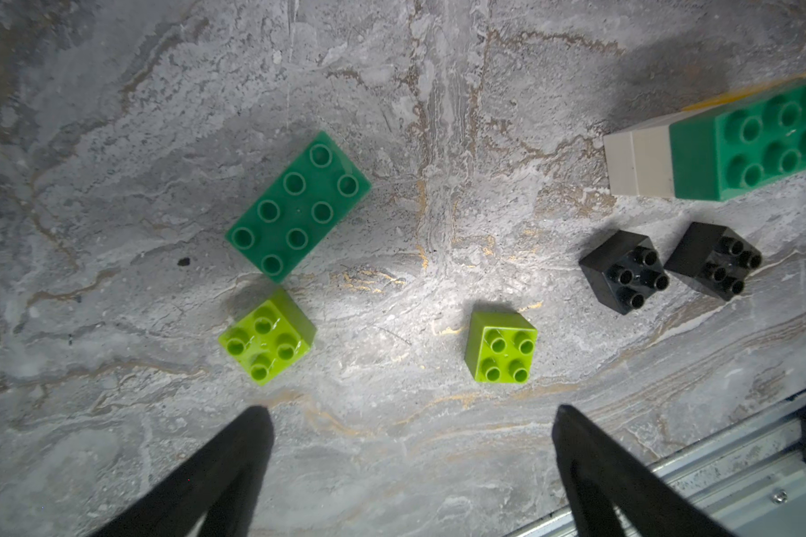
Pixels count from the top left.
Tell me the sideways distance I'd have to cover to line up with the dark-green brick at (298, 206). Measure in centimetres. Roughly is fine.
5 centimetres to the left

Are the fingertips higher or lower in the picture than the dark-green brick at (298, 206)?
lower

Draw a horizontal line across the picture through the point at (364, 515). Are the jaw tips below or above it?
above

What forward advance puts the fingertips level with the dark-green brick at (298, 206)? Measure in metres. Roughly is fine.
0.07 metres

